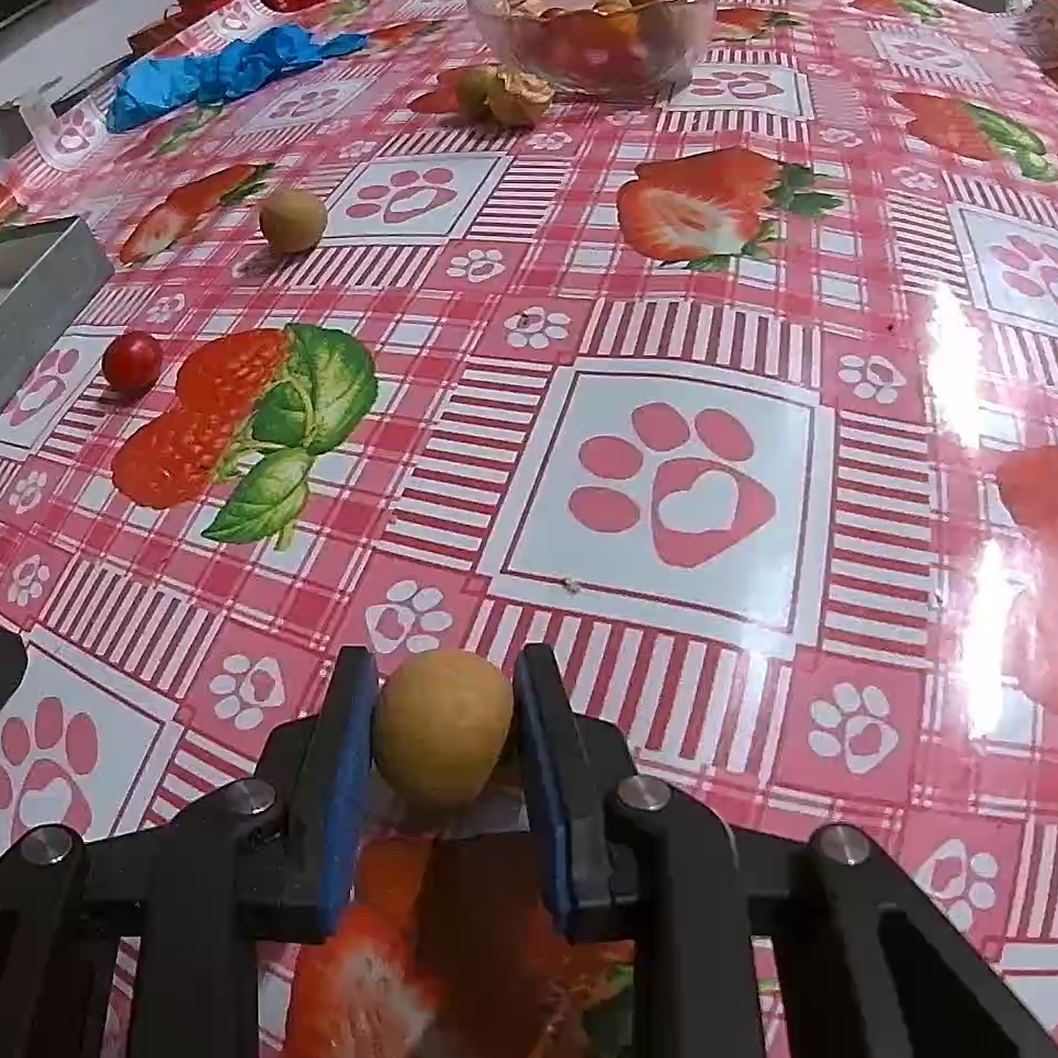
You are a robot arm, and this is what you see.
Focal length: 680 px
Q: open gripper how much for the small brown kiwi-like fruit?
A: 0.9 inches.
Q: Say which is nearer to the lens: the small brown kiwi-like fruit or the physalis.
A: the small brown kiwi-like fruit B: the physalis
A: A
